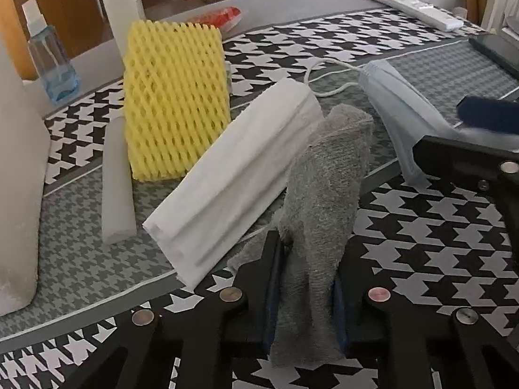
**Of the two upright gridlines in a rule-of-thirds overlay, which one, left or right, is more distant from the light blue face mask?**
Left

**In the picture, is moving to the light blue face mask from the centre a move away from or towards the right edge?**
Towards

